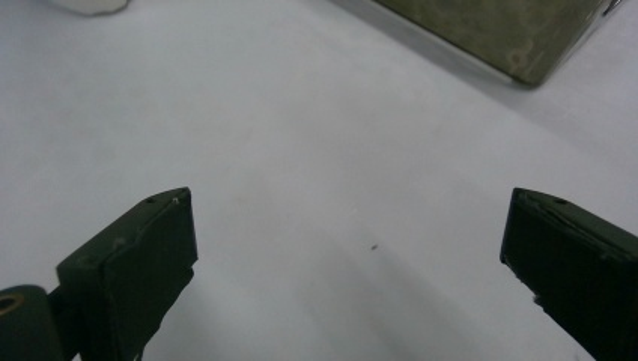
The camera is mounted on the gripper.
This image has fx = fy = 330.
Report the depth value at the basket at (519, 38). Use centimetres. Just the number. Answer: 17.1
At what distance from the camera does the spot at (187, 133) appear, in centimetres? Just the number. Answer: 17.5
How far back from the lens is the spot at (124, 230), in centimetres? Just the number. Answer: 6.6
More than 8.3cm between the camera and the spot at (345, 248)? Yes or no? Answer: yes
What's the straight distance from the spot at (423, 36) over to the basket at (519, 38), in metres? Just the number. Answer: 0.059
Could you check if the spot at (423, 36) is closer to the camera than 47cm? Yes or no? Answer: yes
